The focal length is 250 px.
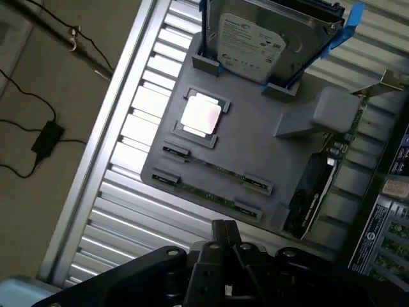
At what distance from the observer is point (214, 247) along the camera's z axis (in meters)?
0.110

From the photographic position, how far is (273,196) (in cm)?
32.2

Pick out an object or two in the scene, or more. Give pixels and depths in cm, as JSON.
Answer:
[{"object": "grey holder", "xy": [255, 148], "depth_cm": 32.3}]

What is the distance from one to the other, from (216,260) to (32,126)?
1.399m

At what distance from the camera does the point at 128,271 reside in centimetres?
8.9

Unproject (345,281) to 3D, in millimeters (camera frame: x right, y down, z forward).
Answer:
(48, 42, 84)

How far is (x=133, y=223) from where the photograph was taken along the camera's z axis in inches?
13.28

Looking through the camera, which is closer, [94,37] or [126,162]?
[126,162]

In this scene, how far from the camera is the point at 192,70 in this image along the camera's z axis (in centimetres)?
32.3

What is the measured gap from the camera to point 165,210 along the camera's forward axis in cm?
33.5

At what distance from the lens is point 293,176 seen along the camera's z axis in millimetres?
322

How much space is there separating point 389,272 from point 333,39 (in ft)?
0.856

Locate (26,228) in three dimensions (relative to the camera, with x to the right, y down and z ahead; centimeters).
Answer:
(-87.0, 35.4, 122.0)

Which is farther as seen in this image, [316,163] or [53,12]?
[53,12]

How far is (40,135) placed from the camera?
119.2 cm

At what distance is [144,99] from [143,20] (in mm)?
104

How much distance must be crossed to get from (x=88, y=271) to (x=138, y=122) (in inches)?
8.34
